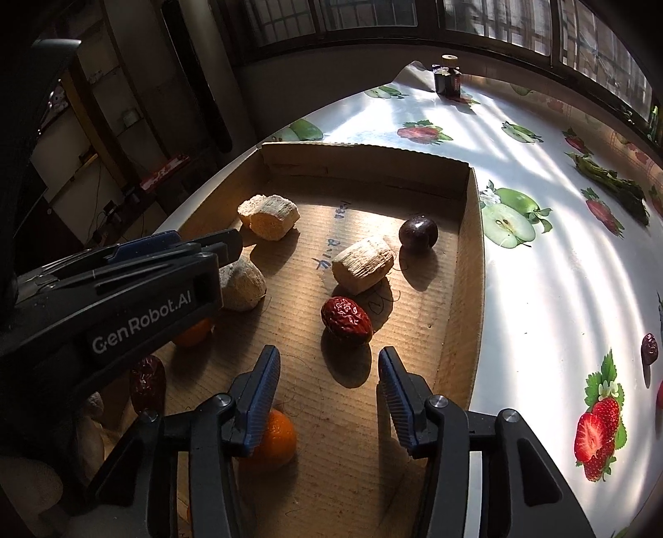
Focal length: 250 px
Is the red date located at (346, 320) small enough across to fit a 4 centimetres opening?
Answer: yes
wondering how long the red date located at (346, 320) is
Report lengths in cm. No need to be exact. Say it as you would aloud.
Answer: three centimetres
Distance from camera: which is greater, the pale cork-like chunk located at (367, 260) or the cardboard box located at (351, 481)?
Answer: the pale cork-like chunk
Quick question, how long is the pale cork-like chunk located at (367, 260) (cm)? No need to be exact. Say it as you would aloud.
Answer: four centimetres
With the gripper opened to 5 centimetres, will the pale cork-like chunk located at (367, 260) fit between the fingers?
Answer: yes
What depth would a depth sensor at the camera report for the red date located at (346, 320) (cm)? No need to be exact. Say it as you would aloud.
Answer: thirteen centimetres
